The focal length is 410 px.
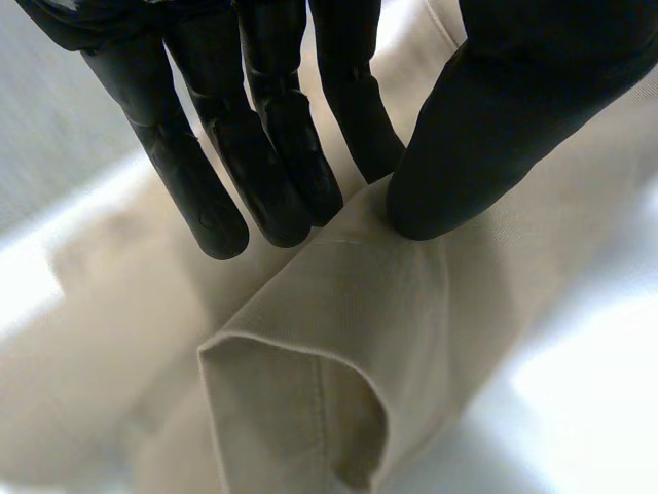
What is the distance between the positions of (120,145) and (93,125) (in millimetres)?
50

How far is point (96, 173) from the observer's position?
679 mm

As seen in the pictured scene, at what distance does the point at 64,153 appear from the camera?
0.65 m

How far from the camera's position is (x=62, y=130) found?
0.63 metres

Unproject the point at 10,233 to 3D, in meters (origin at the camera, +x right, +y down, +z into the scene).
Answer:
(-0.504, -0.027, 0.631)

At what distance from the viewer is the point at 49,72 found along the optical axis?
1.964 ft

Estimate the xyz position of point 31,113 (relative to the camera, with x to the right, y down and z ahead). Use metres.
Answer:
(-0.453, -0.207, 0.606)

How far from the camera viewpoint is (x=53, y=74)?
603mm

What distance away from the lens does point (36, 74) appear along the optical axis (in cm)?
59.2

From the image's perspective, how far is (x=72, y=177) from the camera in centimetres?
66.4

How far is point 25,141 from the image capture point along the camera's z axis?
61.4 cm

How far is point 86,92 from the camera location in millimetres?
631

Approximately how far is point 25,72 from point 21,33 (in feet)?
0.17

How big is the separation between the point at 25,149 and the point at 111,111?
0.14 meters

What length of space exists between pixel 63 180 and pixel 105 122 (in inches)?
4.63

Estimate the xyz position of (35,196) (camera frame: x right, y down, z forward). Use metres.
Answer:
(-0.476, -0.088, 0.647)
